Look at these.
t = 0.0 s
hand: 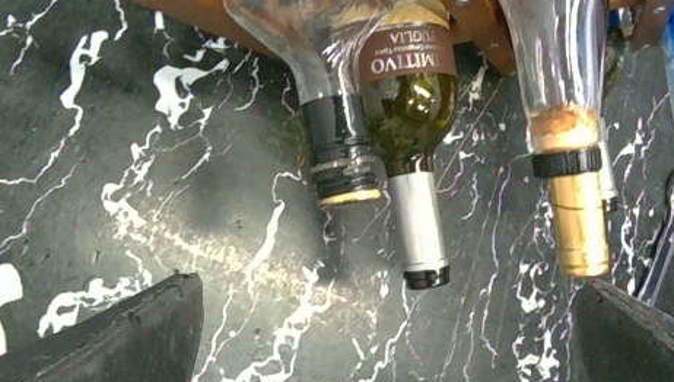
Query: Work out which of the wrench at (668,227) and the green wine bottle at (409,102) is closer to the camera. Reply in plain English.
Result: The green wine bottle, it seems.
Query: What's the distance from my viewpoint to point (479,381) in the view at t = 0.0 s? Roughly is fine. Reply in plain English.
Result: Looks like 48 cm.
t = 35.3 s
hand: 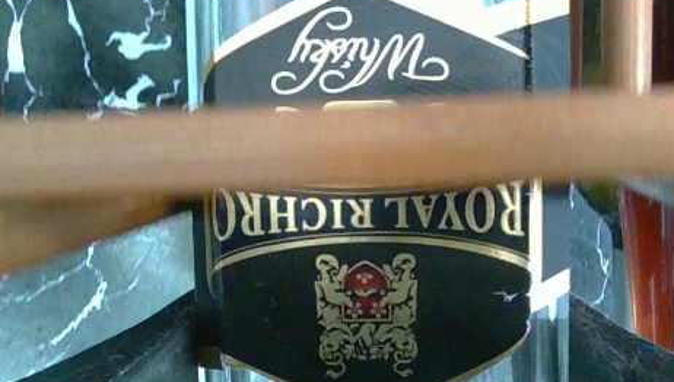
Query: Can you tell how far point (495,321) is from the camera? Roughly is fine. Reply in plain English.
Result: The depth is 10 cm.
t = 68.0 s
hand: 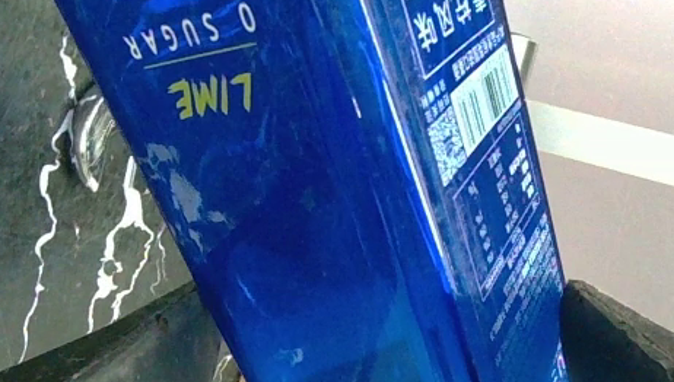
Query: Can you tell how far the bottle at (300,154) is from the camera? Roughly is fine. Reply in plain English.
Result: It's roughly 10 cm from the lens.
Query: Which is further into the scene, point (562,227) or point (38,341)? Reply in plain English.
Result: Point (562,227), by depth.
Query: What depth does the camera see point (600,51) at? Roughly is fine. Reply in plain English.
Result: Estimated at 57 cm.
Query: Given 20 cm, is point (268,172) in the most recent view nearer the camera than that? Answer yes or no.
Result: yes
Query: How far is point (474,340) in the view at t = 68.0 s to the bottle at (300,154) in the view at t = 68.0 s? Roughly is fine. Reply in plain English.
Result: Close to 4 cm.
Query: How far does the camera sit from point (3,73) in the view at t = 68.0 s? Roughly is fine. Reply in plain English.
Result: Roughly 19 cm from the viewpoint.
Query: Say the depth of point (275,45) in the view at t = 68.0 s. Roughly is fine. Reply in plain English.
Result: It's 9 cm away.
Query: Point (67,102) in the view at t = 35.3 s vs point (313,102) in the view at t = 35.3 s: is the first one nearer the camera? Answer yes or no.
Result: no
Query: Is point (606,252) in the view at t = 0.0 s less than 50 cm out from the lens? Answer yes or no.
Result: yes
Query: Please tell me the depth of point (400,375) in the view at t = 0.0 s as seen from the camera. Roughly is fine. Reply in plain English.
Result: Approximately 45 cm.
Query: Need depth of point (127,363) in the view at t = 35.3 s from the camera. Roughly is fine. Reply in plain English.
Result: I'd estimate 9 cm.
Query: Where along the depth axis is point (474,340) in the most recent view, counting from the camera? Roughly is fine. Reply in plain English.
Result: Roughly 11 cm.
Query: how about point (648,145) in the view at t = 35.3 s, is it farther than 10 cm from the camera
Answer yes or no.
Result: no
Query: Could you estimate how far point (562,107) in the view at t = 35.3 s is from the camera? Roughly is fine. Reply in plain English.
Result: Roughly 6 cm.
